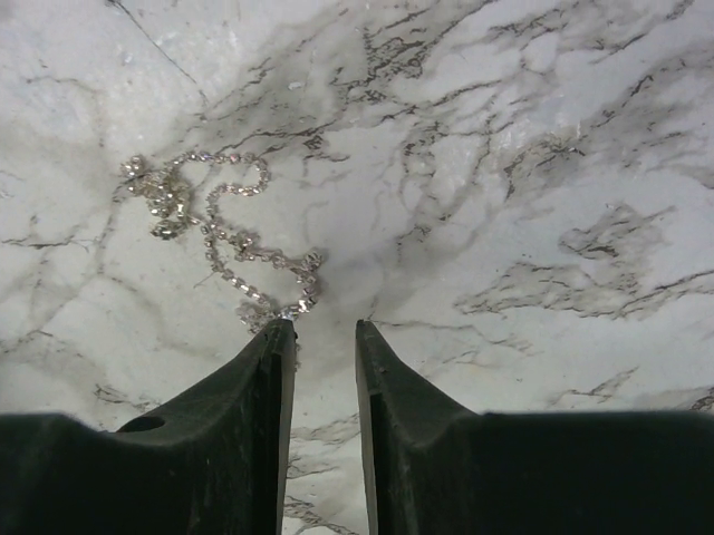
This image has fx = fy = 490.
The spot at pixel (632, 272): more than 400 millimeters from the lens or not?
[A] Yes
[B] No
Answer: B
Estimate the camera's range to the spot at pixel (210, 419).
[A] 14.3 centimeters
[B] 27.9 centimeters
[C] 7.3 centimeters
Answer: C
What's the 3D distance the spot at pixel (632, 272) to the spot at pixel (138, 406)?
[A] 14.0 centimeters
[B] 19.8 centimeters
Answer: B
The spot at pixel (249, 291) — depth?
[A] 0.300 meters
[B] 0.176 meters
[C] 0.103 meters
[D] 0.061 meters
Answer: B
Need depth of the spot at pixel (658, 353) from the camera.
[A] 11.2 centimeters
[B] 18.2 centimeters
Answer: B
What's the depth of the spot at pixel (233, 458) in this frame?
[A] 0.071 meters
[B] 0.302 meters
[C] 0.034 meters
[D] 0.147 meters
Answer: A
